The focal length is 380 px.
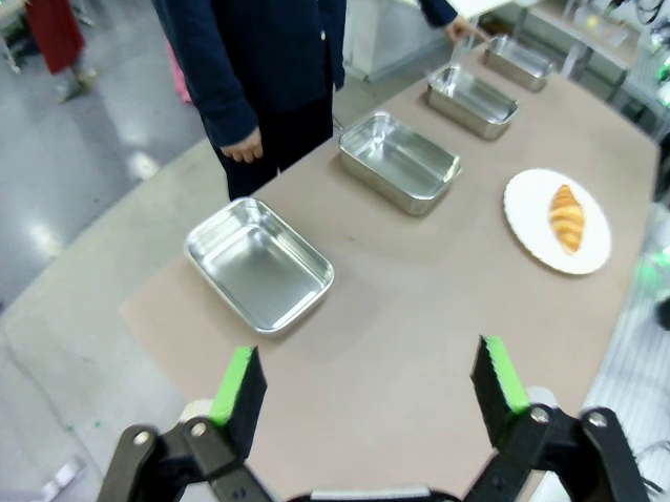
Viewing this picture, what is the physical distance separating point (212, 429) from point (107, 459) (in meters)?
1.435

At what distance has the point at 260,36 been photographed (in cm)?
59.3

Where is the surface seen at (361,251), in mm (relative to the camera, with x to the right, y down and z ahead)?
(39, 1, 553)

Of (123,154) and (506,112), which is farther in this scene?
(123,154)

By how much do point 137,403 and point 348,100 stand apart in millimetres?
1883

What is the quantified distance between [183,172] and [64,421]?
4.185 ft

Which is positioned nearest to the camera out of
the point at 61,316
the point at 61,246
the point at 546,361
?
the point at 546,361

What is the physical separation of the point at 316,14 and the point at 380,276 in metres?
0.491

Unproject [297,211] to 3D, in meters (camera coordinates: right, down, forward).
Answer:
(-0.057, -0.060, 0.581)

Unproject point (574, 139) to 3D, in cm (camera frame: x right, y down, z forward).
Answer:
(56.0, -26.3, 74.1)

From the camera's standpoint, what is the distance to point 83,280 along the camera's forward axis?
1.430 meters

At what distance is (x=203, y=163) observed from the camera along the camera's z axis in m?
1.806

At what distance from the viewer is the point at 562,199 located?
59.1 cm

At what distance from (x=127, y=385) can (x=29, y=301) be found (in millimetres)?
705

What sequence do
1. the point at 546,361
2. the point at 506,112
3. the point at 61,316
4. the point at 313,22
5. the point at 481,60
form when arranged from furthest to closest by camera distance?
the point at 61,316 → the point at 481,60 → the point at 506,112 → the point at 313,22 → the point at 546,361

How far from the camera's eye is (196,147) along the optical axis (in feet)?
6.116

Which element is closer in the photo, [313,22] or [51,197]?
[313,22]

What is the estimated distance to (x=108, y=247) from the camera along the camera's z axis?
5.004 ft

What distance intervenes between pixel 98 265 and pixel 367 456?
5.050 ft

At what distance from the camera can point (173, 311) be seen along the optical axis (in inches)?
19.10

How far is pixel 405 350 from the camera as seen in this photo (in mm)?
479

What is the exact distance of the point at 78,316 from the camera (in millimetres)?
1341
